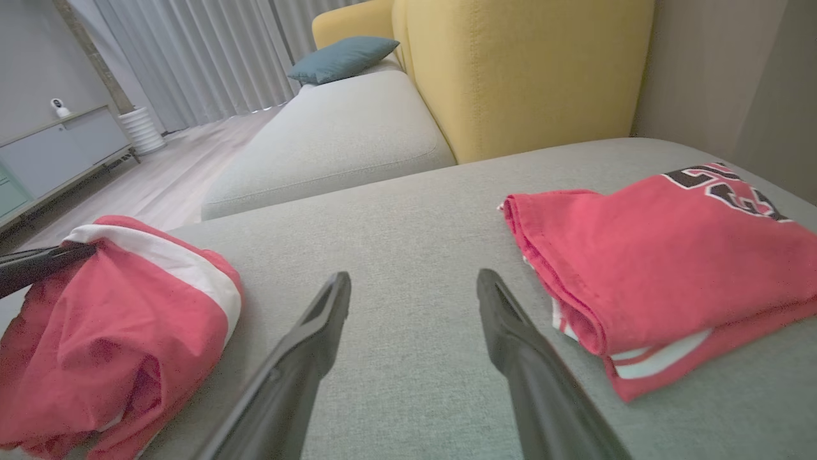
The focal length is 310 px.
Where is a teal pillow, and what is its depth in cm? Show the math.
Pixel: (339, 61)
Edges: (296, 79), (390, 39)
Size in pixels = √((390 − 296)² + (79 − 39)²) = 102 px
Real size ≈ 52.1 cm
Distance from the camera = focal length × real size ÷ size in pixels = 310 × 52.1 ÷ 102 = 158.3 cm
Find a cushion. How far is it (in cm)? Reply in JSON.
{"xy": [412, 403], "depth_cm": 19.2}
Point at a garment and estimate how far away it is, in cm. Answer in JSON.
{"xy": [673, 262], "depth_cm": 19.0}
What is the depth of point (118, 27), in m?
2.892
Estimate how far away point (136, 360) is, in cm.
18.1
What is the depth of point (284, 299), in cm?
27.6
